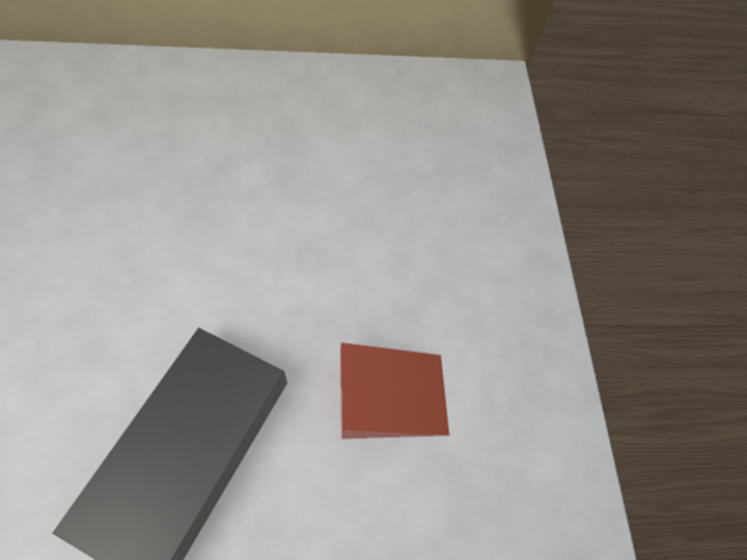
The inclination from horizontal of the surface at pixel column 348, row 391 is 22°.
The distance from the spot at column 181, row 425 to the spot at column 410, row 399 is 0.27 meters.
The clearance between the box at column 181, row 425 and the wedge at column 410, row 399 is 0.07 meters.
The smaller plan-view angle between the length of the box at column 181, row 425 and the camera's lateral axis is 64°.
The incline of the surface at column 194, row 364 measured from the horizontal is 0°.
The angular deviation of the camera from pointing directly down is 28°.
